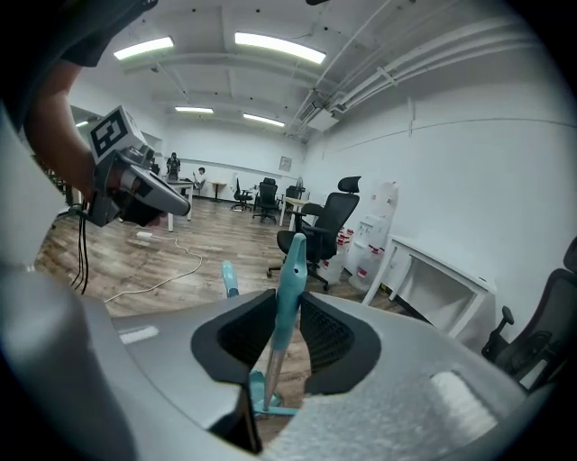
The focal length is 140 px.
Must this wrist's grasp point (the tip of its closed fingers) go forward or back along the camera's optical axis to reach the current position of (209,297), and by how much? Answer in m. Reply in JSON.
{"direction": "forward", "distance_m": 0.815}

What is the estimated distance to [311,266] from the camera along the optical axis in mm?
1696

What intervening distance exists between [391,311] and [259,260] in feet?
5.333

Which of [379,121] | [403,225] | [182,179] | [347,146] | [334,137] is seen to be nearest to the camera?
[403,225]

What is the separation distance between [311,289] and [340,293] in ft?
1.084

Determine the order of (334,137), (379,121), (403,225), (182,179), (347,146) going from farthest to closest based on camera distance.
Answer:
(182,179) → (334,137) → (347,146) → (379,121) → (403,225)

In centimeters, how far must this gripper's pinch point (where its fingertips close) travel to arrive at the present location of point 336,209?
137.3

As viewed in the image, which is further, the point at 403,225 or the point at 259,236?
the point at 259,236

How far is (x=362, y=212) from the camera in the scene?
2.023m

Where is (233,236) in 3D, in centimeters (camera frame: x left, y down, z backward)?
(94.3, 16.0, -217.8)

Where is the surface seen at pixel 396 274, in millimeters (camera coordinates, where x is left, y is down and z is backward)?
(-1250, 554, -1293)

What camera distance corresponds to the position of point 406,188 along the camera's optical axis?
4.346 feet

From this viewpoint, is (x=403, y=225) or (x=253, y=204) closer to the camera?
(x=403, y=225)

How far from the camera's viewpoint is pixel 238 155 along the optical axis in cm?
443.7

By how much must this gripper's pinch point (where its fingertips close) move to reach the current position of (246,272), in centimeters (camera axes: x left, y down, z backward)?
(44.9, 43.7, -127.0)

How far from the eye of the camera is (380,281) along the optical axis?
1041 mm

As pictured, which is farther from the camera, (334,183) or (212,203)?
(212,203)

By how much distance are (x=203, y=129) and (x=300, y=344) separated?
20.340 ft

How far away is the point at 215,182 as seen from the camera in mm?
4343

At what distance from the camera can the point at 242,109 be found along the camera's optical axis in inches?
127.36

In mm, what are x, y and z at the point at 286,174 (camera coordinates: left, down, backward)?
(111, -2048, -5054)

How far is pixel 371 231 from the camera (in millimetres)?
1521

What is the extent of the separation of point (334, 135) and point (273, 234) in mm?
2926

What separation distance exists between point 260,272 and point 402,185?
2024 millimetres

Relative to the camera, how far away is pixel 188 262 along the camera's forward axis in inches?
48.86

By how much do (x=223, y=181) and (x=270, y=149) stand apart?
2107 millimetres

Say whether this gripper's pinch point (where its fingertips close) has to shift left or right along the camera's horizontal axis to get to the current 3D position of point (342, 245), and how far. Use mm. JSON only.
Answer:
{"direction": "right", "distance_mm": 596}
